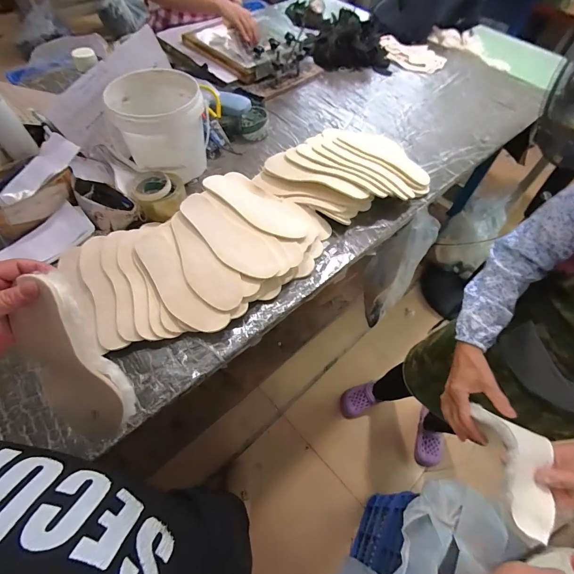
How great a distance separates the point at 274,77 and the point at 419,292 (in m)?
1.190

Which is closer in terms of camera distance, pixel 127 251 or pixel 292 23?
pixel 127 251

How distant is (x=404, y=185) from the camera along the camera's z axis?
83.3 centimetres

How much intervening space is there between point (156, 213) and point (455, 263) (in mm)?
1445

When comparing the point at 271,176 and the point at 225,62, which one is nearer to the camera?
the point at 271,176

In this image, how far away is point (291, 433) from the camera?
128.1 cm

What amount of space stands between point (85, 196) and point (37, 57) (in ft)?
3.983

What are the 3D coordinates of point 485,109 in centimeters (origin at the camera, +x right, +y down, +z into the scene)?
(64.6, -57.8, 106.6)

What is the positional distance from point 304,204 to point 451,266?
1.167m

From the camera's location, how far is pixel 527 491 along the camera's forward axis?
0.389m

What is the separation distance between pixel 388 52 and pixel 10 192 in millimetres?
1325

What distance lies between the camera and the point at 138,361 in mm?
601

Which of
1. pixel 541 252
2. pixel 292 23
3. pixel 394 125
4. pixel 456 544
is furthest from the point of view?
pixel 292 23

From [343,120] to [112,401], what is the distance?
102.5 cm

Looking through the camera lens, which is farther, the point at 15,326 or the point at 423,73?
the point at 423,73

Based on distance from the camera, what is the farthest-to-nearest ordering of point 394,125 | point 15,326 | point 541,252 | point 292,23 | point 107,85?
point 292,23 → point 394,125 → point 107,85 → point 541,252 → point 15,326

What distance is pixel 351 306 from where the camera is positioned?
1.423 meters

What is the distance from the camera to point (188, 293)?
2.114 feet

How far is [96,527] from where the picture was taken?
0.767ft

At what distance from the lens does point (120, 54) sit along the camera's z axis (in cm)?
75.3

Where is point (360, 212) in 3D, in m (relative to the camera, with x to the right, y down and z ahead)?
(0.186, -0.188, 0.826)

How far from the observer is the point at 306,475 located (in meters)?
1.207

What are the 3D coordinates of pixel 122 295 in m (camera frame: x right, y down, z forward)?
(-0.323, 0.017, 0.644)
